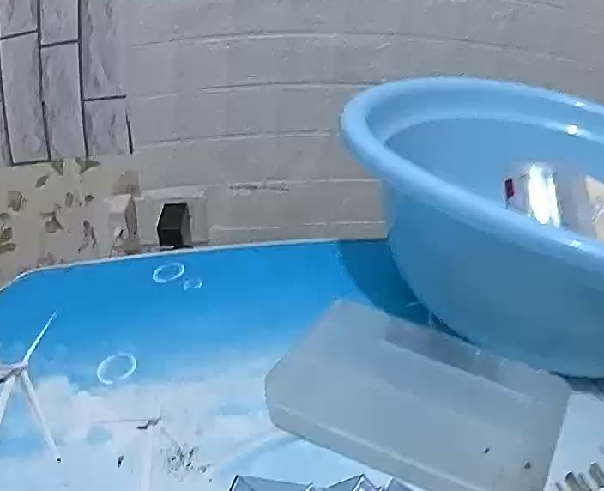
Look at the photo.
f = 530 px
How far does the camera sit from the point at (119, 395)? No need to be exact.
9 in
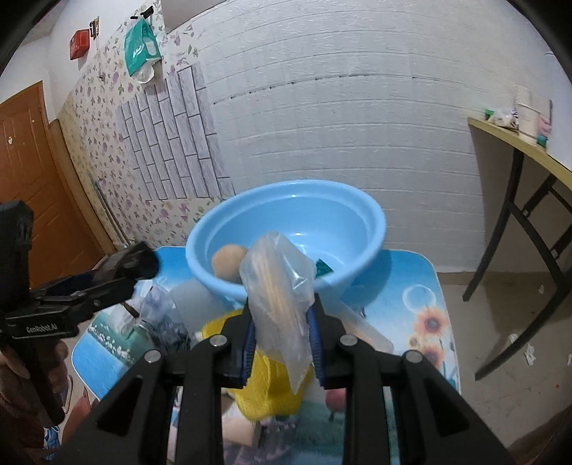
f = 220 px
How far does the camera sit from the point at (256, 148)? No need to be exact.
29 in
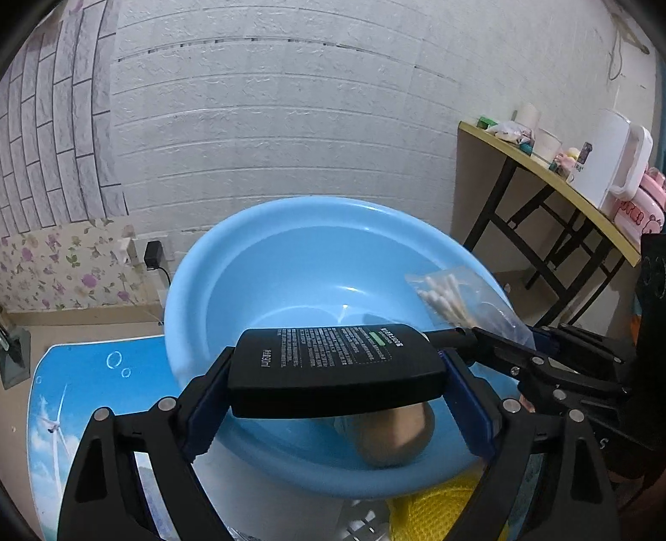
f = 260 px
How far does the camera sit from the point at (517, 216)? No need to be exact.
25 in
